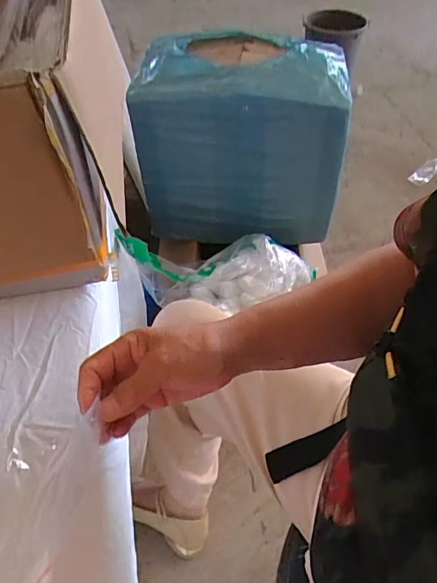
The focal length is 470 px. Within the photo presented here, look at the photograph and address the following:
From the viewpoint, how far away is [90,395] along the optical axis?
333 millimetres

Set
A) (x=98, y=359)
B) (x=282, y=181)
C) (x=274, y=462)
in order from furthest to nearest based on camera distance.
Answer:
(x=282, y=181), (x=274, y=462), (x=98, y=359)

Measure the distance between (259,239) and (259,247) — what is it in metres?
0.02

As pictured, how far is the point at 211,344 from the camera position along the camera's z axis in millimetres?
357

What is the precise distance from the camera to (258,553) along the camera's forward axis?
2.943 feet

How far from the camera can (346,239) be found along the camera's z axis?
1527 mm

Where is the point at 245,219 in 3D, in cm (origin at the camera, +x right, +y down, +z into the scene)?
(6.1, -16.6, 107.2)

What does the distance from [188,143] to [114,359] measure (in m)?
0.68

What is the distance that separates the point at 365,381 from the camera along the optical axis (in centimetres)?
31.1

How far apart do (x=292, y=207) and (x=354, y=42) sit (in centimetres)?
155.9

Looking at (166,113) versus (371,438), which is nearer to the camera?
(371,438)

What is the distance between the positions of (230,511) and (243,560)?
0.289ft

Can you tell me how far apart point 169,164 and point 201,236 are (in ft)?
0.76

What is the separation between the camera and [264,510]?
0.94 meters

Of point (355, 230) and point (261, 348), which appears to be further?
point (355, 230)

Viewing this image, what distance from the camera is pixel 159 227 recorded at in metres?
1.15

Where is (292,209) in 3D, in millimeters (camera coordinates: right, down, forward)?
(169, -188, 1064)

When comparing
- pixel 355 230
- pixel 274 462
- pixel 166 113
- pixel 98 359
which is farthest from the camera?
pixel 355 230

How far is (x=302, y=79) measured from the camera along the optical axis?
84.8cm

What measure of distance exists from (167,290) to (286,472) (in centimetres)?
41.9

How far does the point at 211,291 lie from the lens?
0.94 m

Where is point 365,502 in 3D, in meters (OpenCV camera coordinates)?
(0.084, 0.122, 0.268)

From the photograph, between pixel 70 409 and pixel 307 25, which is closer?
pixel 70 409
